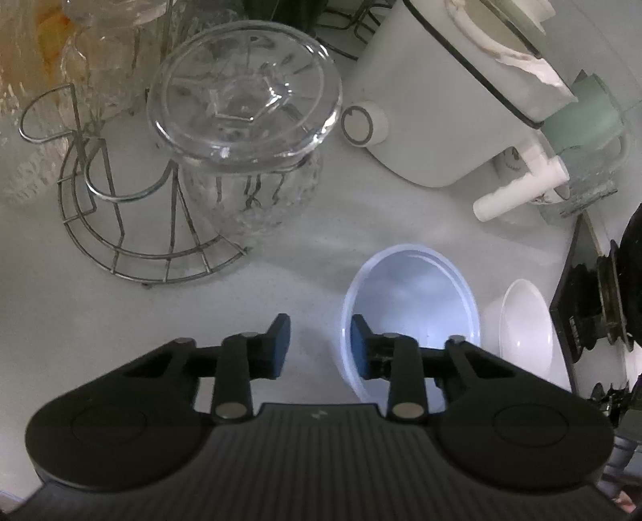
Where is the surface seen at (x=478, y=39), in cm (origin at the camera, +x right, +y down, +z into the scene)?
(10.0, -13.6, 13.6)

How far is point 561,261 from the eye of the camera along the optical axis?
0.409 m

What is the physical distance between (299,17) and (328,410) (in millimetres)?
334

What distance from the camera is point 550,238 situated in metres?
0.408

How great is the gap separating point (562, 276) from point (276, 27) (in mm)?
533

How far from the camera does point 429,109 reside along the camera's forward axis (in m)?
0.198

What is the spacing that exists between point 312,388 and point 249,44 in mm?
189

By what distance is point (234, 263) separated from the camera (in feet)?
0.626

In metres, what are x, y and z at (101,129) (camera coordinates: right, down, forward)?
(-0.166, -0.094, 0.169)

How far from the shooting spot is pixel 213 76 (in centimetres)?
7.8

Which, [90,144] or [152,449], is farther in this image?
[90,144]

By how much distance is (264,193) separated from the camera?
125 millimetres

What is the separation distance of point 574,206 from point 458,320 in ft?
1.265

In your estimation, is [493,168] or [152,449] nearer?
[152,449]

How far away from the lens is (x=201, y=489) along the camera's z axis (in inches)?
1.42

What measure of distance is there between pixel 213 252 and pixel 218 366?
4.65 inches

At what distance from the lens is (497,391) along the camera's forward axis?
2.42 inches

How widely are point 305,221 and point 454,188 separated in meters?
0.193

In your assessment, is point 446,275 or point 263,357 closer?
point 263,357

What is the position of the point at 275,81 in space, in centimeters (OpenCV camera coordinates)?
(-1.4, -5.2, 8.0)

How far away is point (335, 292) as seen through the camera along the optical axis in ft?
0.700

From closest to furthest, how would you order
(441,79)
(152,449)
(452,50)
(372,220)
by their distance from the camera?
(152,449), (452,50), (441,79), (372,220)

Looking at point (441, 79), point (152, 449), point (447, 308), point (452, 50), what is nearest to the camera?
point (152, 449)
